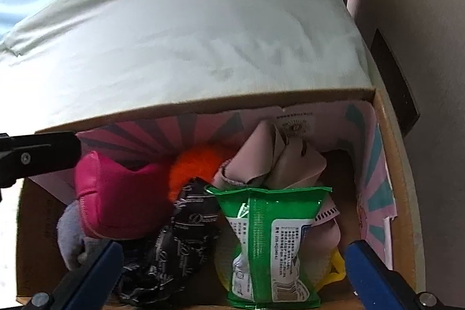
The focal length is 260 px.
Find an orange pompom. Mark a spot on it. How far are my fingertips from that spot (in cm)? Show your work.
Where the fingertips would meet: pixel (233, 240), depth ≈ 12.9 cm
Orange pompom: pixel (195, 164), depth ≈ 19.6 cm
Ahead = object depth − fingertip depth = 19.6 − 12.9 = 6.7 cm
Right of the fingertips ≈ -2.8 cm
Down from the fingertips ≈ -3.9 cm
Total distance = √(ahead² + right² + down²) = √(6.7² + (-2.8)² + (-3.9)²) = 8.2 cm
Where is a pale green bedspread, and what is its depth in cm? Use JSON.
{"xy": [188, 25], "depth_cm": 33.8}
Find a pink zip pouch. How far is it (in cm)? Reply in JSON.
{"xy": [115, 192], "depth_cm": 17.1}
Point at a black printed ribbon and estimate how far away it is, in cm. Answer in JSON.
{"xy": [180, 248], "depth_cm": 18.0}
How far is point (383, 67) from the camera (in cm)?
50.0
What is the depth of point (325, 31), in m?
0.282
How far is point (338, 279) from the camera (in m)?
0.187
